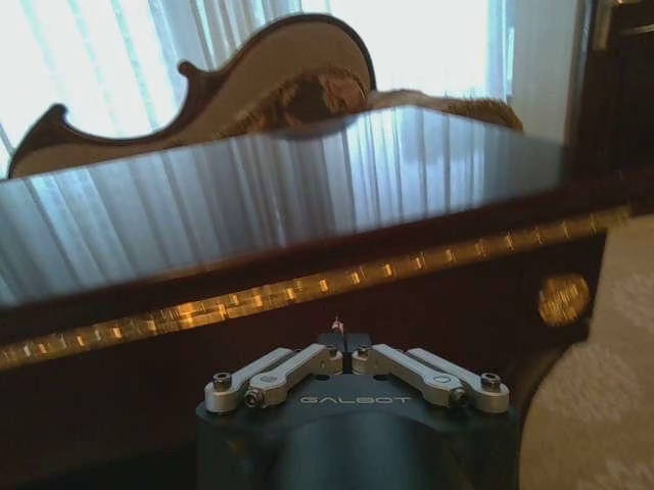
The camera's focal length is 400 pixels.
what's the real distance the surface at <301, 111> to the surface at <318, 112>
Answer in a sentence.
I get 0.06 metres.
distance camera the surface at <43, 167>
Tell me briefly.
1.63 metres or so.
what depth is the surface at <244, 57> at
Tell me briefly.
1.67 metres or so.
